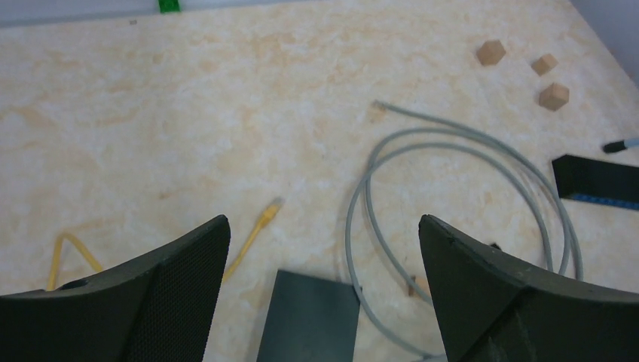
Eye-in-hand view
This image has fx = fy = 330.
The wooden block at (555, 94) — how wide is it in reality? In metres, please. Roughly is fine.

0.04 metres.

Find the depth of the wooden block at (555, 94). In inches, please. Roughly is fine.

21 inches.

